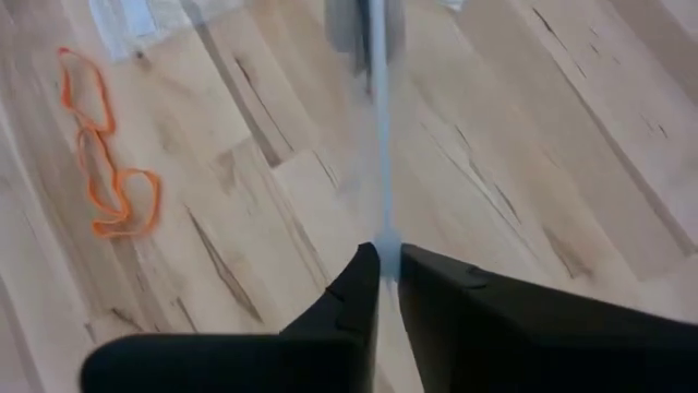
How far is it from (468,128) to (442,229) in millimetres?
76

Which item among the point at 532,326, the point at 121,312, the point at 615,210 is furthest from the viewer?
the point at 121,312

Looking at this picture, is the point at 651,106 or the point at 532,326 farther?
the point at 651,106

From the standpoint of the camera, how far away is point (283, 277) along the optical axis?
251mm

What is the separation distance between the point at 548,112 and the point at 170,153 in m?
0.282

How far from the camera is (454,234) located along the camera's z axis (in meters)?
0.244

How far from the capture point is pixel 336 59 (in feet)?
0.884

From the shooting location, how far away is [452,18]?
26.6cm

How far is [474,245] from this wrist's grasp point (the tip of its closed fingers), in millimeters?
153

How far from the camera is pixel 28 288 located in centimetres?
26.6

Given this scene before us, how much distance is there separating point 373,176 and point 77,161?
0.234 metres

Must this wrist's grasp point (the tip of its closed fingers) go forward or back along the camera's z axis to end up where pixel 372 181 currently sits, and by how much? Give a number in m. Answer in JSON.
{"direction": "forward", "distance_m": 0.145}

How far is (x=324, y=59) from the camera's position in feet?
0.887

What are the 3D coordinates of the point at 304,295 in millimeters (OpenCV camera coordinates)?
(-32, 68, 248)

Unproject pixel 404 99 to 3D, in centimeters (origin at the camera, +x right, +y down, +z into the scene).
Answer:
(3.9, -7.3, 26.1)

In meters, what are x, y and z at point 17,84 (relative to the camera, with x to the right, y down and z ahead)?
(-0.276, -0.094, 0.291)

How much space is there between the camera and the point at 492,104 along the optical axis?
255mm

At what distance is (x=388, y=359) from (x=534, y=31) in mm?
258

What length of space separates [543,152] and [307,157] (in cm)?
16.8

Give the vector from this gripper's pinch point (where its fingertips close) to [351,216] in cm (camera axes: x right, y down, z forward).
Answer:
(-1.0, -0.6, 14.3)

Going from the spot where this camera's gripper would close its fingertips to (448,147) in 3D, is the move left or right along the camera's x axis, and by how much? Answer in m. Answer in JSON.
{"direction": "right", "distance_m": 0.060}

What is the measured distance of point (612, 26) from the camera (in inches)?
10.04

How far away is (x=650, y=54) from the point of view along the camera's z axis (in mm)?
250

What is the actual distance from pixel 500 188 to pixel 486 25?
12.4 cm

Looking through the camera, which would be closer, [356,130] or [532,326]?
[532,326]

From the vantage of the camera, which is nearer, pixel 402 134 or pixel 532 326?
pixel 532 326

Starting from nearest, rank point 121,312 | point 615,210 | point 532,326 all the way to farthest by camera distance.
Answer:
1. point 532,326
2. point 615,210
3. point 121,312
